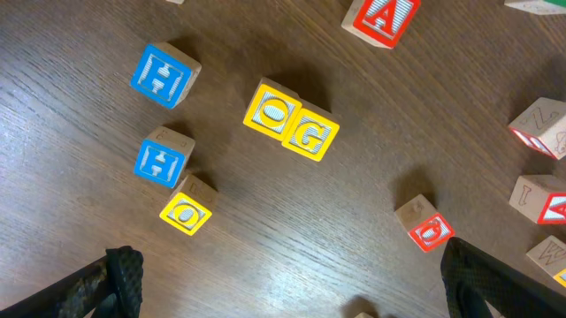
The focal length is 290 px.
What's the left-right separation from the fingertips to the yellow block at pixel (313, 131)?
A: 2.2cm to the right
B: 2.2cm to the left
A
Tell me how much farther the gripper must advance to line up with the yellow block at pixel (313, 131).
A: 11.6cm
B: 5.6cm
A
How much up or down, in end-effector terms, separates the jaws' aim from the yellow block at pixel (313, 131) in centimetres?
0.3cm up
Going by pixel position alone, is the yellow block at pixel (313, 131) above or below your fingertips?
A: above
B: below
A
